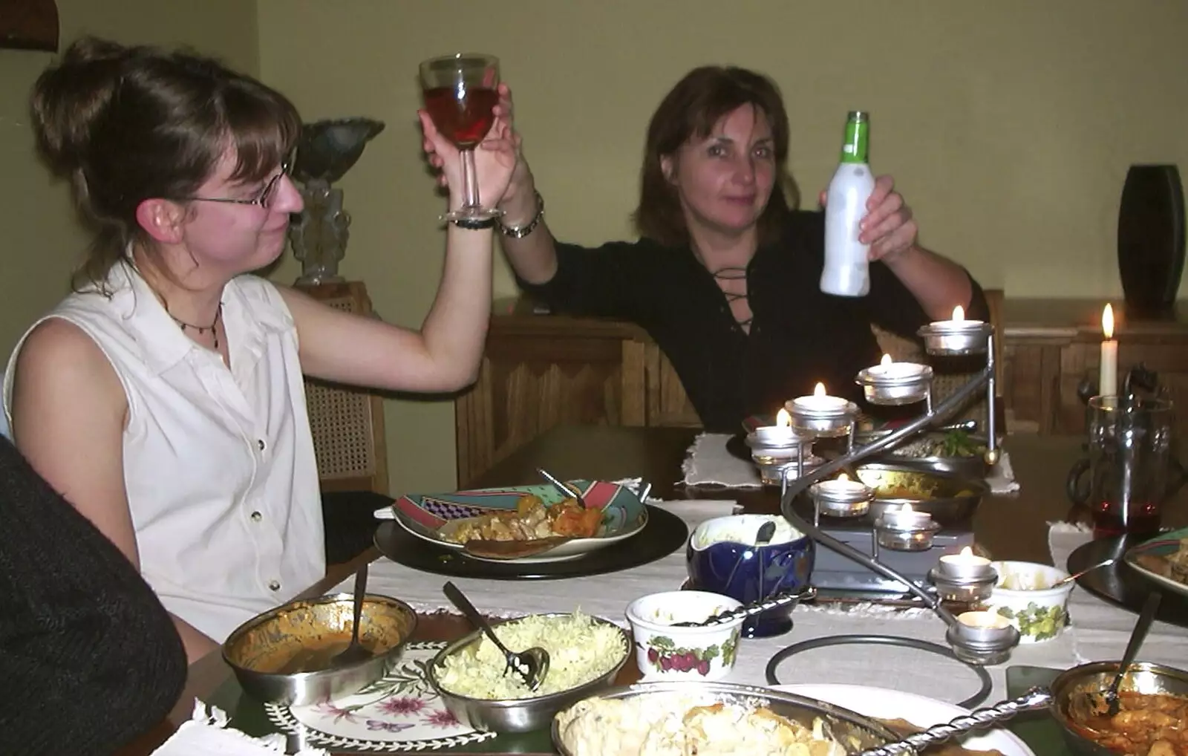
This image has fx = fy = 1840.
* **which bigger the black plate at (589, 564) or the metal serving dish at (518, 706):** the black plate
* **physical length of the dinner plate at (504, 500):** 0.3 m
* **range the dinner plate at (504, 500) to the metal serving dish at (518, 706):** 0.7 m
